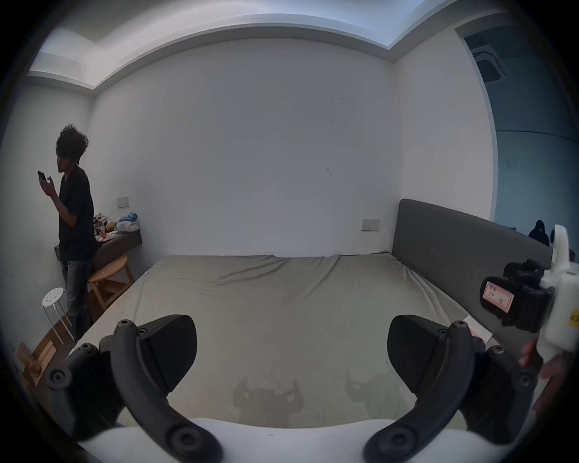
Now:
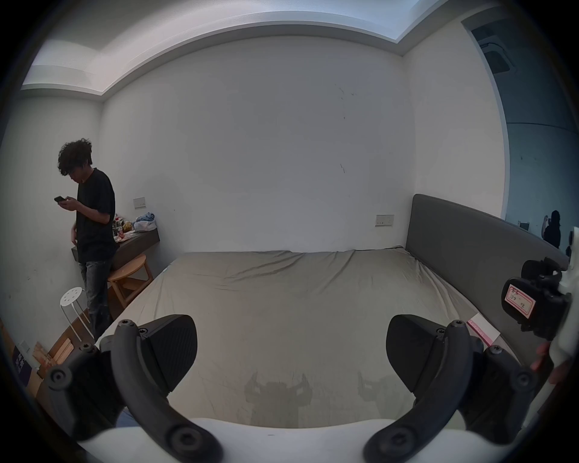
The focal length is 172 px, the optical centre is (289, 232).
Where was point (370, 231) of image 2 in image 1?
[356, 235]
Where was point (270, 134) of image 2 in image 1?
[258, 136]
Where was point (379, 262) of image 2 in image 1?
[366, 267]
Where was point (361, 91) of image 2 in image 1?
[350, 96]
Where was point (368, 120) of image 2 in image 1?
[356, 125]
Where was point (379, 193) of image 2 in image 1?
[365, 197]
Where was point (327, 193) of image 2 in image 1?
[313, 196]
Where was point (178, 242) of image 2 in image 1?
[161, 244]
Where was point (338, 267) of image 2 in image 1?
[324, 272]
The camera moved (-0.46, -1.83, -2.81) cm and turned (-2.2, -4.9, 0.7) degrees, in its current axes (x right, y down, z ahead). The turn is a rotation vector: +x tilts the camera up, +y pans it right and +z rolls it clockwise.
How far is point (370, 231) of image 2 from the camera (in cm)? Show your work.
In image 1: (356, 235)
Lens distortion: too large to triangulate
Depth ≈ 132.3 cm
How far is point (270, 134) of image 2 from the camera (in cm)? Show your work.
In image 1: (258, 136)
Lens distortion: too large to triangulate
Depth ≈ 108.0 cm
